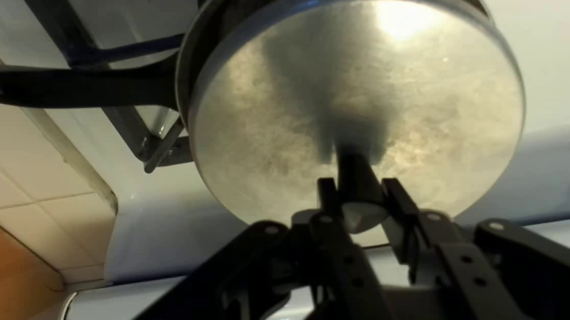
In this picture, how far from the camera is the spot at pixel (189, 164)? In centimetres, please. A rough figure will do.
34 cm
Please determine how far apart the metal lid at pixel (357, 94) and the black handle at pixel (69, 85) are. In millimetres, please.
145 mm
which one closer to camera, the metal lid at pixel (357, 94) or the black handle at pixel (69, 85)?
the metal lid
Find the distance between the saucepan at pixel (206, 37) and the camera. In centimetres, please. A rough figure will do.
17 cm
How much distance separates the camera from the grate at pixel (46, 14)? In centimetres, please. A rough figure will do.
24 cm
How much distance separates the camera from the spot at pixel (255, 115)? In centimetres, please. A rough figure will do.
16 cm
